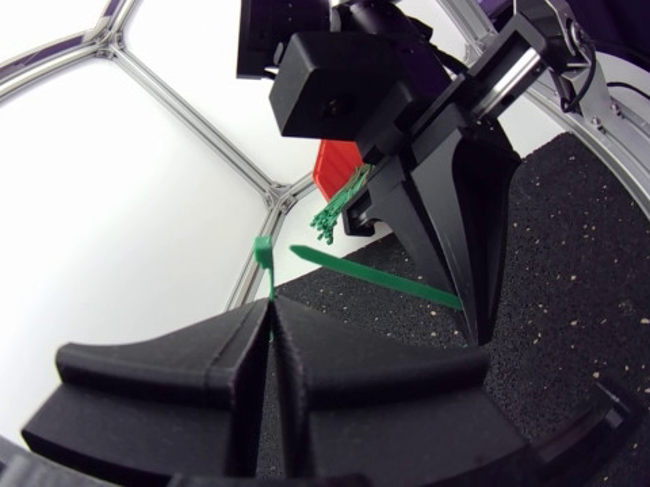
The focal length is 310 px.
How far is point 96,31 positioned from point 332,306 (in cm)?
92.8

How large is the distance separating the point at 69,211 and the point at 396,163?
1.931ft

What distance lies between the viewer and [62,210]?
42.3 cm

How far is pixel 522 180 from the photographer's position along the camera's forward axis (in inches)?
12.78

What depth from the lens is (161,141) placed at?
679 millimetres

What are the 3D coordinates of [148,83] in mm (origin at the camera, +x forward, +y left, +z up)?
(669, 482, 452)

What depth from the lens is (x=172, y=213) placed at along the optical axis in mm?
634

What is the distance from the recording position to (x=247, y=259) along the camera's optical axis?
0.756 meters

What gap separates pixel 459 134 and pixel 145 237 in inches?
24.24

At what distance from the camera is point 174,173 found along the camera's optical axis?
677mm

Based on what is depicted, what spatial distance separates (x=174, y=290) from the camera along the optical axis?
0.569 m

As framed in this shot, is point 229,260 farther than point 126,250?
Yes

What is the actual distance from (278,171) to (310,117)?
0.760 metres

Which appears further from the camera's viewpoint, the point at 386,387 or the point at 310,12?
the point at 310,12

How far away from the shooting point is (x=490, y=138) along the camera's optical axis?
128mm

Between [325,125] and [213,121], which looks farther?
[213,121]

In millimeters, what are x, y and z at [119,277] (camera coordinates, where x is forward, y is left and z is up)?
(483, 382, -73)
